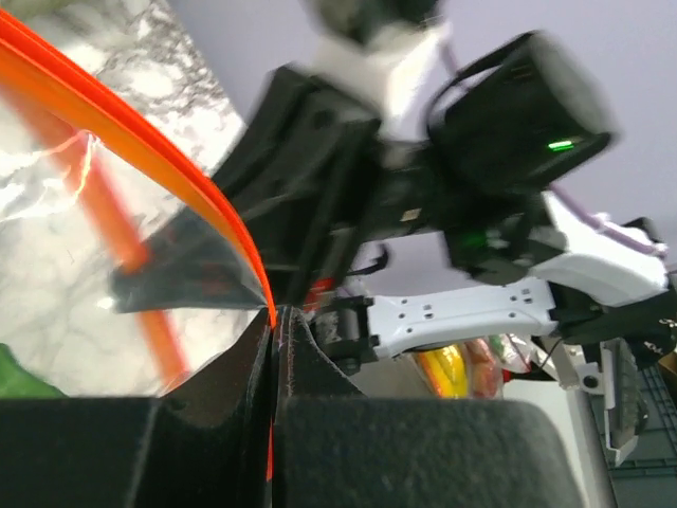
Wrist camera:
[INFO] the point at (345,297) distance from lens: 55.0 centimeters
[INFO] the point at (278,82) depth from viewpoint: 19.7 centimeters
[INFO] the point at (434,121) z-depth: 25.5 centimeters
